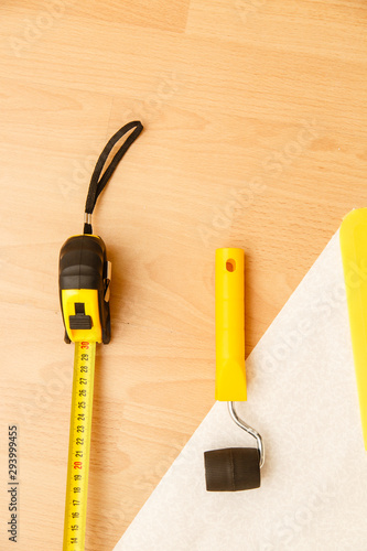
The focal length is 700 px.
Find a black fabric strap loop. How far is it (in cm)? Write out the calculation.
Pixel: (110, 169)
Opposite edges: (84, 233), (133, 120)
Size in pixels = √((133 - 84)² + (233 - 120)²) = 123 px
True size ≈ 10.8 cm
Depth = focal length × true size / size in pixels = 700 × 10.8 / 123 = 61.5 cm
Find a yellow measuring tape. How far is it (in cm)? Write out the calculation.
Pixel: (85, 332)
Opposite edges: (68, 550), (118, 130)
Size in pixels = √((118 - 68)² + (550 - 130)²) = 423 px
True size ≈ 34.4 cm
Depth = focal length × true size / size in pixels = 700 × 34.4 / 423 = 56.9 cm
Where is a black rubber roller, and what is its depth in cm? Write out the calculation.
Pixel: (231, 468)
Opposite edges: (205, 472), (259, 466)
Size in pixels = √((259 - 205)² + (472 - 466)²) = 54 px
True size ≈ 4.4 cm
Depth = focal length × true size / size in pixels = 700 × 4.4 / 54 = 57.0 cm
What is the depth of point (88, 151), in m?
0.624
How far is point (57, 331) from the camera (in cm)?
60.4
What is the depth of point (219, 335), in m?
0.584
